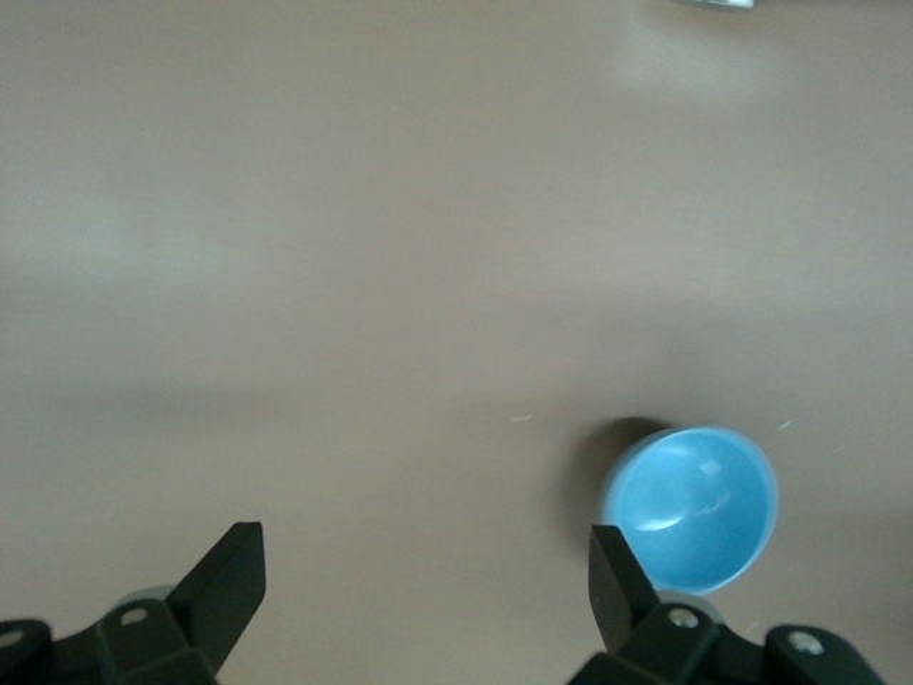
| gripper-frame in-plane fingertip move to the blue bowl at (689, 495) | right by 0.198 m, then down by 0.084 m |
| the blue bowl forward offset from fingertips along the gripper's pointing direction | 0.282 m |
